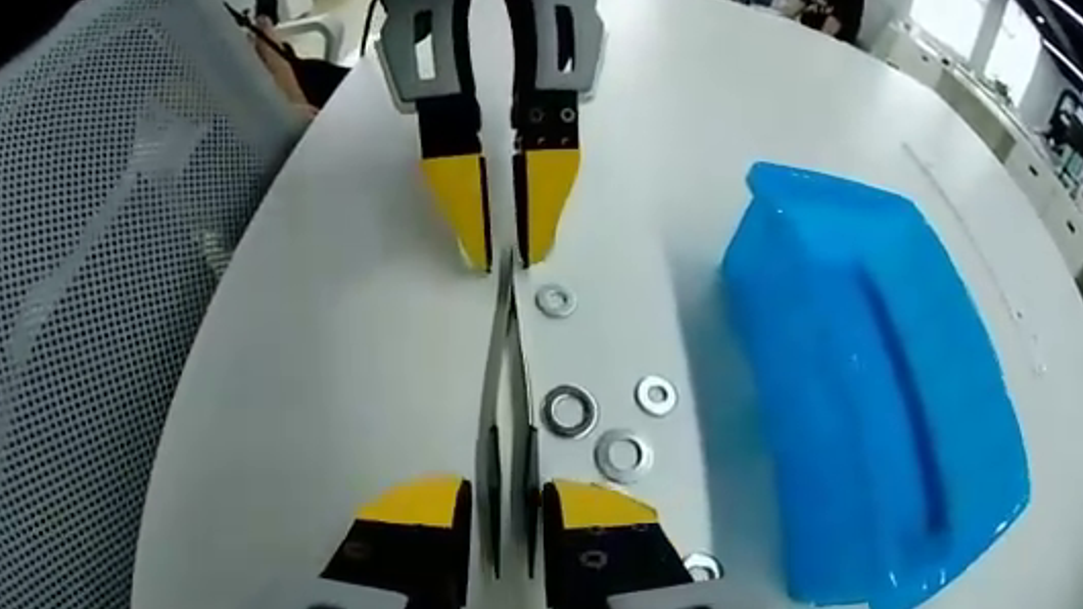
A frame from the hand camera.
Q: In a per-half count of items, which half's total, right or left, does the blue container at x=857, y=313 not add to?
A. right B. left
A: B
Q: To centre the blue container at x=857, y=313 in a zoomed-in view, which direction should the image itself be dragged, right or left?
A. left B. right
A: A
